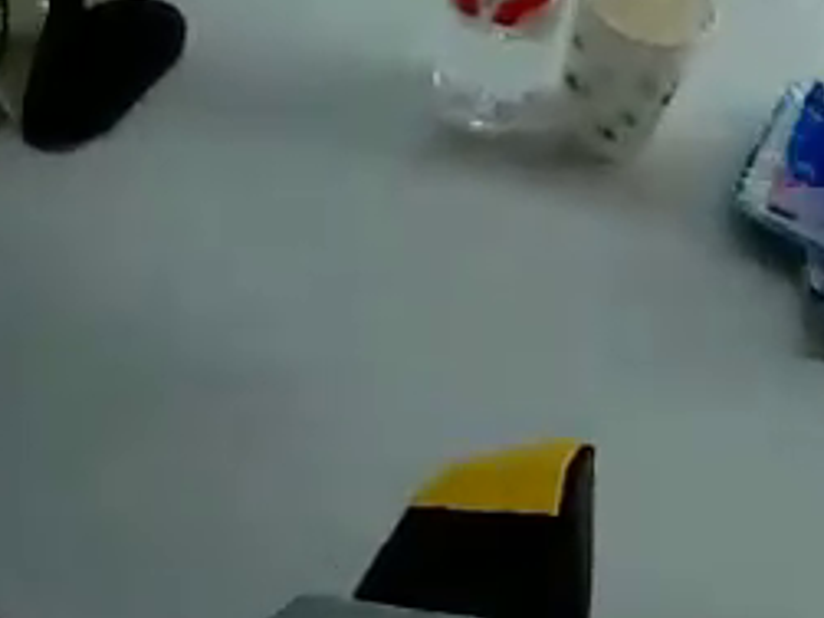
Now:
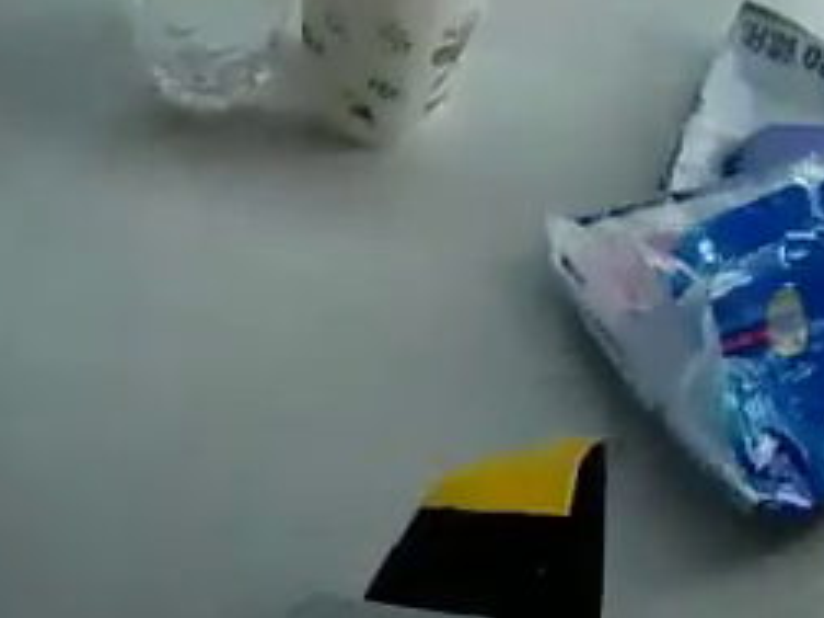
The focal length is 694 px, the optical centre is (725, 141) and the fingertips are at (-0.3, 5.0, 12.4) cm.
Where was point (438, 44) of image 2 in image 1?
[666, 91]
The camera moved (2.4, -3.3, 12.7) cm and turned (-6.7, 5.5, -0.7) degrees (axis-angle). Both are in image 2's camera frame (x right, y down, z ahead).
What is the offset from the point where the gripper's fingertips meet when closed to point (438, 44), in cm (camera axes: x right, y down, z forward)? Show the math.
Same point in image 1: (666, 91)
Lens distortion: too large to triangulate
Depth ≈ 18.3 cm
Right of the camera ≈ -8.1 cm
Down from the camera ≈ -2.7 cm
Offset = (right, down, depth) - fingertips = (-8.1, -2.7, 18.3) - (-0.3, 5.0, 12.4) = (-7.8, -7.7, 5.9) cm
Between the fingers? no
